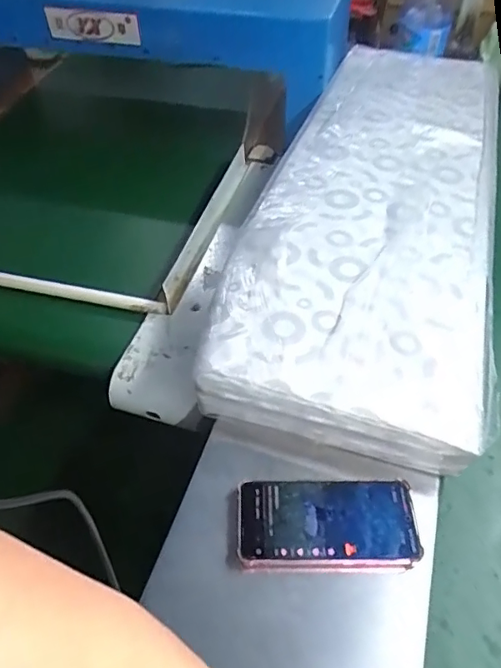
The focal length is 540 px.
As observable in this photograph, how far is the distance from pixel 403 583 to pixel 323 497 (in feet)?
0.32

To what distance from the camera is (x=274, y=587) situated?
1.533 feet

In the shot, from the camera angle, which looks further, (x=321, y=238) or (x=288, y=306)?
(x=321, y=238)

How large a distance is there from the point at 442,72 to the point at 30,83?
3.265 ft

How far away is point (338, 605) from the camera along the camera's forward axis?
0.46 meters

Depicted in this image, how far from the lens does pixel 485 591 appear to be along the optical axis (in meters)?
0.49

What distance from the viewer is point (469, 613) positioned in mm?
475

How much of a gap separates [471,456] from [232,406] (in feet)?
0.78

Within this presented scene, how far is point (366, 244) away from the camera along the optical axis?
27.44 inches

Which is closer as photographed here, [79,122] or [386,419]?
[386,419]

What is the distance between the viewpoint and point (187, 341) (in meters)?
0.75

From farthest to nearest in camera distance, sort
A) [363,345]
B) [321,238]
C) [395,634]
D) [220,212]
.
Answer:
[220,212] → [321,238] → [363,345] → [395,634]

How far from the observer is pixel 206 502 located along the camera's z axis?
51.8 cm

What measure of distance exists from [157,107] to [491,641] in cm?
121.0

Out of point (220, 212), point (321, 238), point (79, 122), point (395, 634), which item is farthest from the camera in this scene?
point (79, 122)

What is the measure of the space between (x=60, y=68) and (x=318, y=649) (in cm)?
130.4

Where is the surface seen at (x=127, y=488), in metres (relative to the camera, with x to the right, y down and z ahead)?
(-0.296, 0.372, 1.286)

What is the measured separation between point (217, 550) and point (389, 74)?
98.7 centimetres

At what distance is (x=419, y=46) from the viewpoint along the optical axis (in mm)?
1148

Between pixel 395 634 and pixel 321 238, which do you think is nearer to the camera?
pixel 395 634

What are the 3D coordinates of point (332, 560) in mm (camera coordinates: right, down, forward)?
(72, 200, 472)

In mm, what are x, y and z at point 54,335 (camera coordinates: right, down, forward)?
(-285, 2, 782)

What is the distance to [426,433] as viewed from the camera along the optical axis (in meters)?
0.51
